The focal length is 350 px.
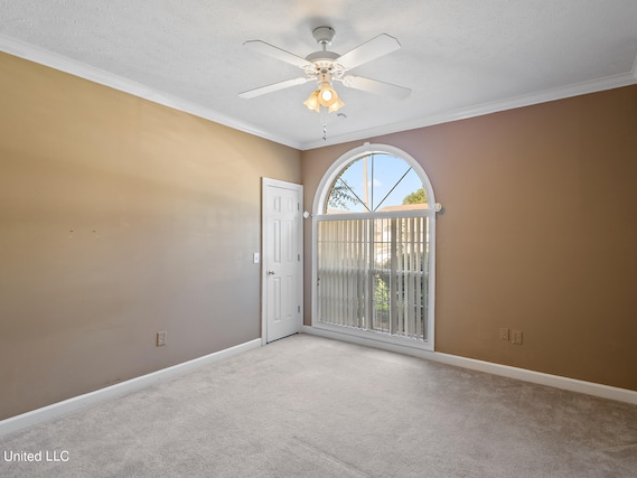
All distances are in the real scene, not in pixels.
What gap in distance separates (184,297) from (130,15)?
7.60ft

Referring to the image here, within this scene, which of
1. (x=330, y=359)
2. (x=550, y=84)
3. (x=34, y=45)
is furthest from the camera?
(x=330, y=359)

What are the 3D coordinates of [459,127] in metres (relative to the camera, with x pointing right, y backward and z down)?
(1.44, -3.56, -1.14)

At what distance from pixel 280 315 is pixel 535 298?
284 cm

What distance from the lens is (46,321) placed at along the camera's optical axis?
101 inches

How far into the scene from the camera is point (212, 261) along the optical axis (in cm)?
370

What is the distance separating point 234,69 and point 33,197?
66.1 inches

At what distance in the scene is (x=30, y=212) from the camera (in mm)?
2506

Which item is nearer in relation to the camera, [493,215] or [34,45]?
[34,45]

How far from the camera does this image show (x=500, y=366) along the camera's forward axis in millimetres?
3282

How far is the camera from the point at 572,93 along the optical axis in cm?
292

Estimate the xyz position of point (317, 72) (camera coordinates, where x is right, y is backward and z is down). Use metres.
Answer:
(0.00, -2.21, -1.04)

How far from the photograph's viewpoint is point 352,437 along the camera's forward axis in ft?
7.55

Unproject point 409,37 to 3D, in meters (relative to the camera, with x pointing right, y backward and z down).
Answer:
(0.58, -2.24, -1.29)

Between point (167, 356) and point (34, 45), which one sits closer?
point (34, 45)

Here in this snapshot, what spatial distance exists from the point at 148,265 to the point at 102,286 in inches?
15.8

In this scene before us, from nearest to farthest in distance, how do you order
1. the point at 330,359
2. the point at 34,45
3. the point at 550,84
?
1. the point at 34,45
2. the point at 550,84
3. the point at 330,359

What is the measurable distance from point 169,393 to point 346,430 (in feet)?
5.02

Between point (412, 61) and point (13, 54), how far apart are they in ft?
8.91

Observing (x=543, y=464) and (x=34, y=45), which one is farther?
(x=34, y=45)

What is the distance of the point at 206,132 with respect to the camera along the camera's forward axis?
3.66 meters

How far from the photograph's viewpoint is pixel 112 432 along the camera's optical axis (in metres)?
2.38

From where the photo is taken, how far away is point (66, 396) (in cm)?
265
